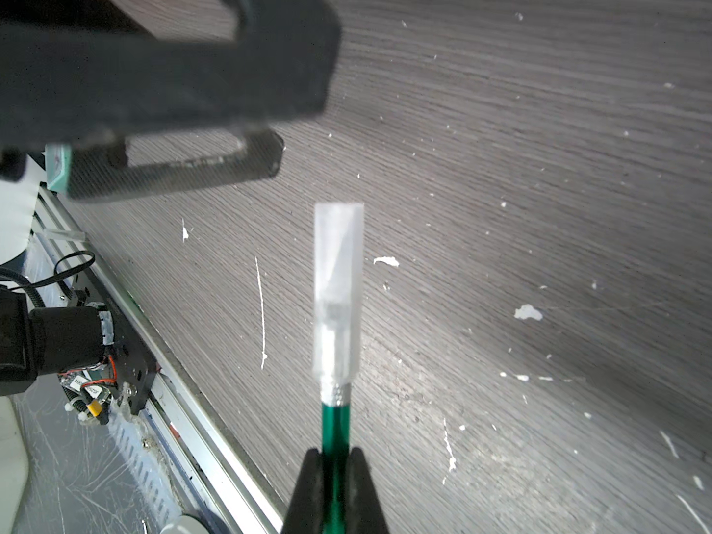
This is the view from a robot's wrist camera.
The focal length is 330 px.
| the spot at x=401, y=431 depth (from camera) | 18.7 cm |
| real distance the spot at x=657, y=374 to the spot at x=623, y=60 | 11.9 cm |
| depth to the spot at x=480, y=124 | 17.2 cm |
